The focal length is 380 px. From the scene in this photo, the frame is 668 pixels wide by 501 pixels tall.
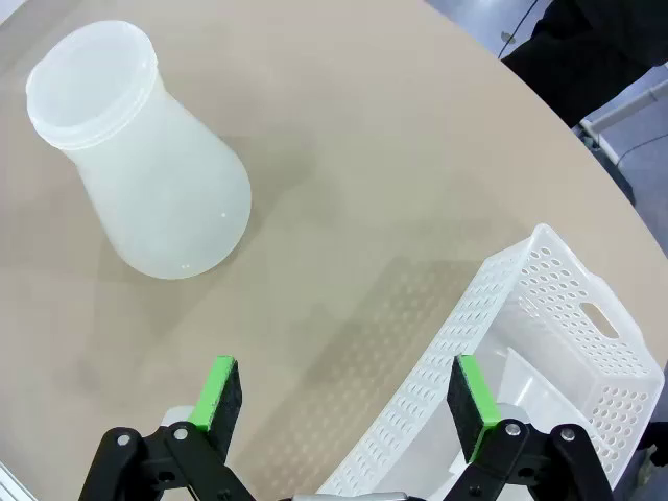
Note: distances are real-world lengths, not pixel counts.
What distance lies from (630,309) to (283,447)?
36.9cm

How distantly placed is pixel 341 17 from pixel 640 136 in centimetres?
209.1

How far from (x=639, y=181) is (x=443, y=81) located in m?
1.90

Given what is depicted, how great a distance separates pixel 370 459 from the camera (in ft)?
0.69

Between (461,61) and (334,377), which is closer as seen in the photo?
(334,377)

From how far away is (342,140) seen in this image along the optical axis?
28.0cm

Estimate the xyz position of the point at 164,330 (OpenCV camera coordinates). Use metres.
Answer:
(-0.119, 0.052, 0.241)

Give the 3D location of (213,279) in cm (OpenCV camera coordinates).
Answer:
(-8.5, 1.6, 25.2)

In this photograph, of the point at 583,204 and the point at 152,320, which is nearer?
the point at 152,320

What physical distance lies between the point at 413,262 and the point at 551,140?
199 millimetres

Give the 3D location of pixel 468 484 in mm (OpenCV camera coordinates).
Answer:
(31, 53, 72)

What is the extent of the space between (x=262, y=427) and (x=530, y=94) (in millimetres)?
385

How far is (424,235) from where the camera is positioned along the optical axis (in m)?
0.28

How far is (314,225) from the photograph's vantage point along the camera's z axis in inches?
10.57

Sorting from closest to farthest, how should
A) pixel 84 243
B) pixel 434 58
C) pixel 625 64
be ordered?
1. pixel 84 243
2. pixel 434 58
3. pixel 625 64

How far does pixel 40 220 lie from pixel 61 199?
0.03m

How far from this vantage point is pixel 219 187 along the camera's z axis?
0.21 m

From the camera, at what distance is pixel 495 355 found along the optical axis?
280 mm

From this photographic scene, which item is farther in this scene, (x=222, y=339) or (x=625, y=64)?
(x=625, y=64)

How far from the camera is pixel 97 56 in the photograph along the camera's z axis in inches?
3.66

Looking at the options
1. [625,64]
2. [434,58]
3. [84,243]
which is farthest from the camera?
[625,64]

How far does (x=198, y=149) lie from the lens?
0.558ft

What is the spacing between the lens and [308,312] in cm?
26.0
